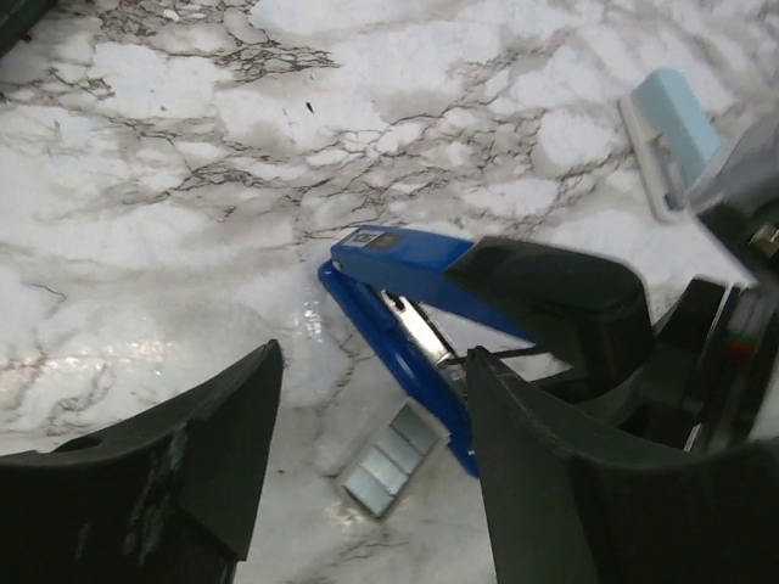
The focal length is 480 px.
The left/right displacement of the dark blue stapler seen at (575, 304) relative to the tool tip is two inches right.
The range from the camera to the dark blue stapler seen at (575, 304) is five inches.
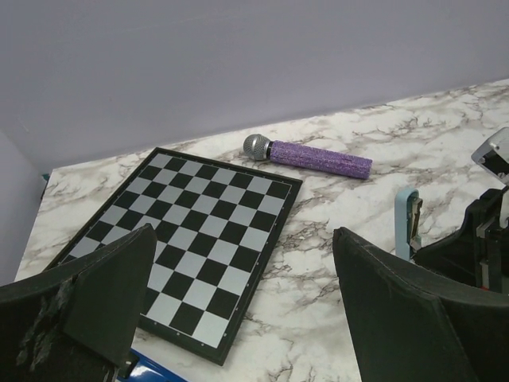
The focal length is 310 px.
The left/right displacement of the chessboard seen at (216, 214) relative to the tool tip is two inches left.
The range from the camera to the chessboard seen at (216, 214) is twenty inches.
